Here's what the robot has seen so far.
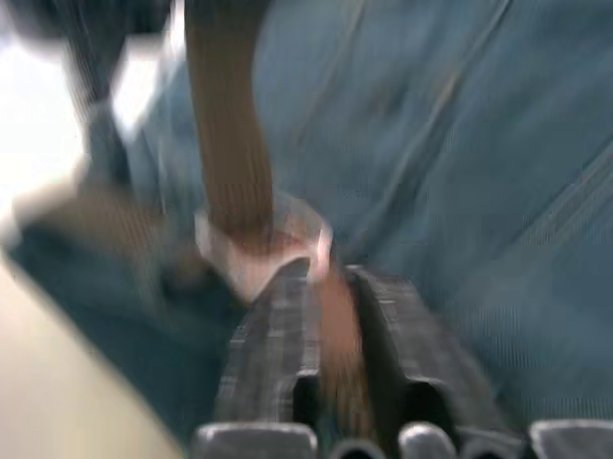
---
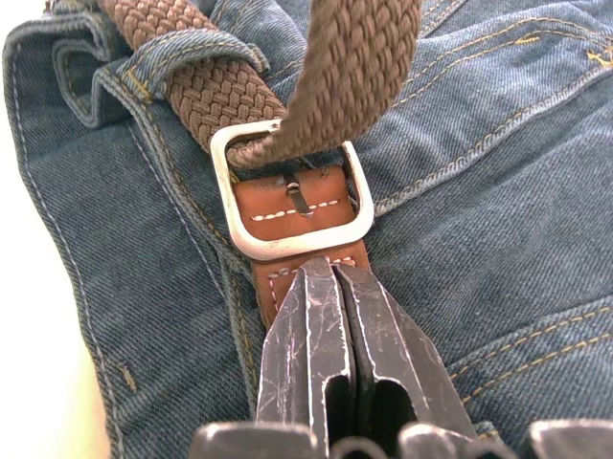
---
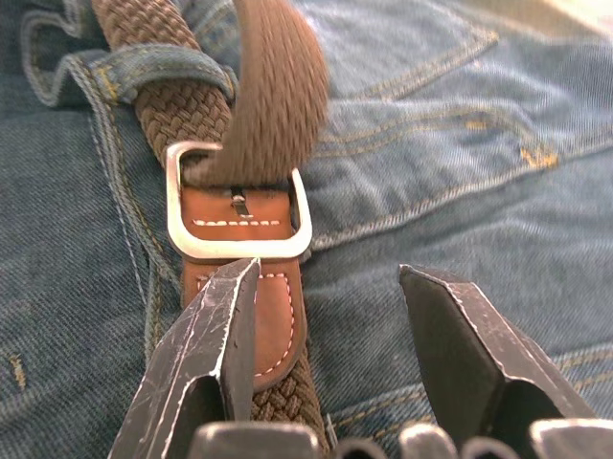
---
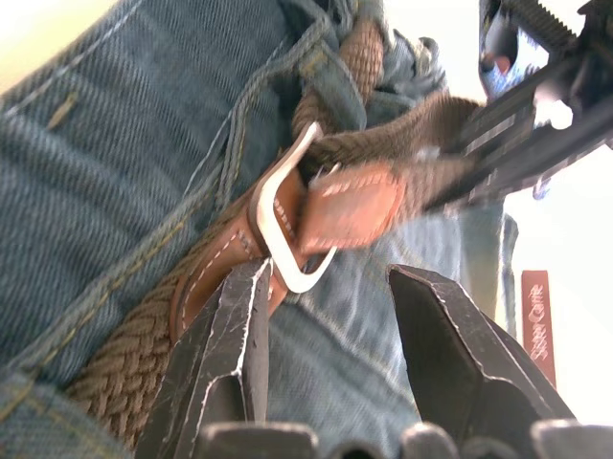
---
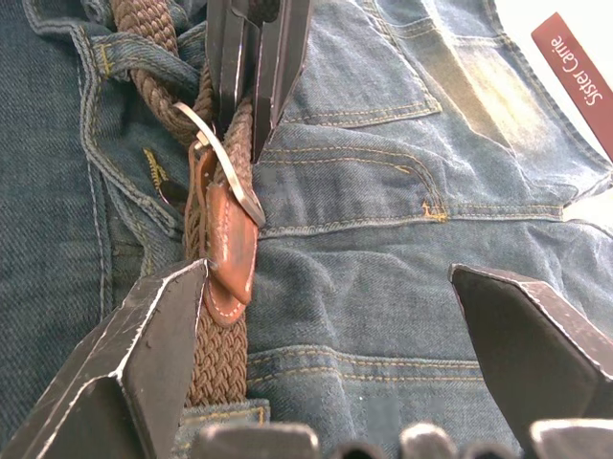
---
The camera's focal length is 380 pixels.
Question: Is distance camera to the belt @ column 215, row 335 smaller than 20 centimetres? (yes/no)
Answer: Yes.

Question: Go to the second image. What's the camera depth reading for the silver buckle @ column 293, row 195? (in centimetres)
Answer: 10.3 centimetres.

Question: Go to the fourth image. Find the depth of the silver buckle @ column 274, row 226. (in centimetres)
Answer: 10.6 centimetres.

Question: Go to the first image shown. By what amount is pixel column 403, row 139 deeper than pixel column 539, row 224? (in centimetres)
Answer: 4.4 centimetres.

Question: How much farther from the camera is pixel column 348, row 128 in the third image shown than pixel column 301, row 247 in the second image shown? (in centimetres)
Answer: 5.4 centimetres.

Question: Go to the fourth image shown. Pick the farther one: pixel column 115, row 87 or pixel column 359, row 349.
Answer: Pixel column 359, row 349.

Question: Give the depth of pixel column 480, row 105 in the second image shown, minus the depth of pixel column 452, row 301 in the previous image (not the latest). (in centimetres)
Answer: 4.3 centimetres.

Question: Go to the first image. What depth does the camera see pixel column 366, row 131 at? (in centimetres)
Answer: 21.3 centimetres.

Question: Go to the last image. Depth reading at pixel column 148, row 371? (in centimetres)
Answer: 6.3 centimetres.

